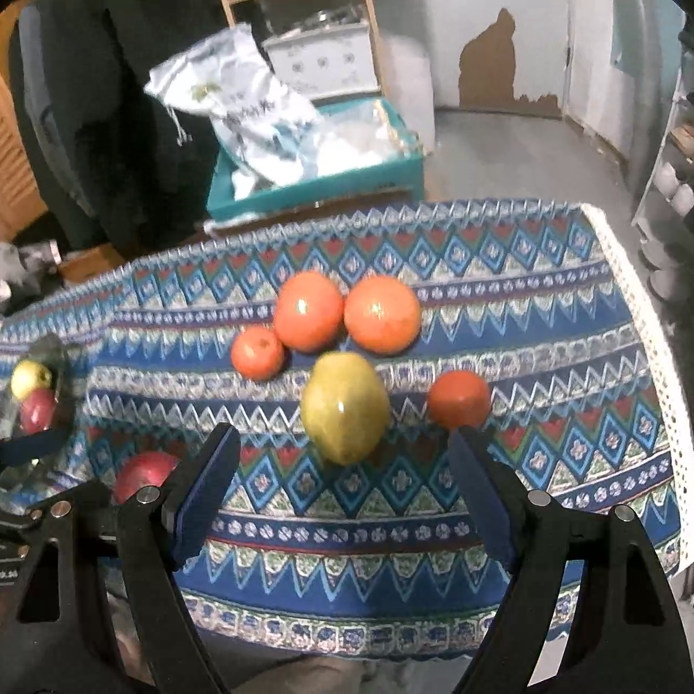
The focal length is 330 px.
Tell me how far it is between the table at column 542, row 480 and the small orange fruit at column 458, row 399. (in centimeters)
Best guess: 9.7 cm.
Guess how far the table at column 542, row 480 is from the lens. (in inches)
Looks like 7.9 in.
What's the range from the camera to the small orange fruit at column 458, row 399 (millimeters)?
Depth: 214 mm.
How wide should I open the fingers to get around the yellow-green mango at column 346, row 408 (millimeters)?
Somewhere near 62 mm.
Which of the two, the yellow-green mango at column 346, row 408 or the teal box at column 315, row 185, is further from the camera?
My answer is the teal box.
